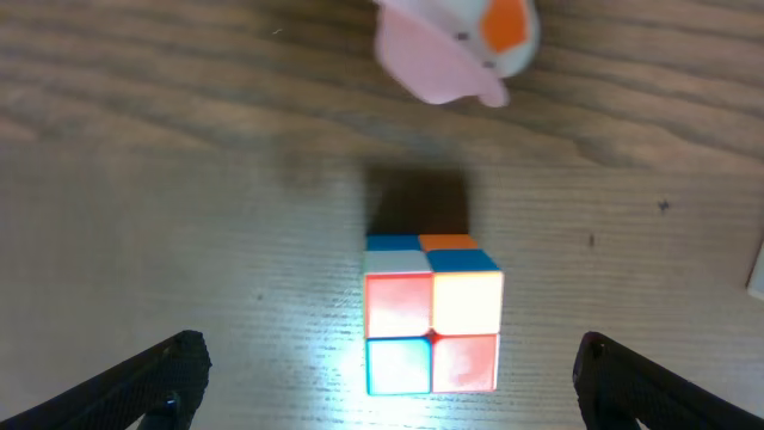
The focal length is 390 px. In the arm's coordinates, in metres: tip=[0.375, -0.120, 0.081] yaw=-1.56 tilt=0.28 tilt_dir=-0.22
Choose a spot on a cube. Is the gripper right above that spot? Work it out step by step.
Cube: pixel (430, 315)
Where the gripper would land: (374, 291)
Gap right in the image ≈ 0.020 m
Gap up in the image ≈ -0.010 m
Image right, in the arm's axes = (cos(yaw), sin(yaw)) = (cos(-1.56), sin(-1.56)) = (0.011, -1.000)
Image up, in the arm's axes = (-sin(yaw), cos(yaw)) = (1.000, 0.011)
Move = gap right × image right + gap up × image up = 0.020 × (0.011, -1.000) + (-0.010) × (1.000, 0.011) = (-0.010, -0.020) m
Target = tip + move = (0.375, -0.120) + (-0.010, -0.020) = (0.365, -0.140) m
Length of the move = √((-0.010)² + (-0.020)²) = 0.022 m
Lined up (within 0.02 m)? 0.022 ≥ 0.02, so no
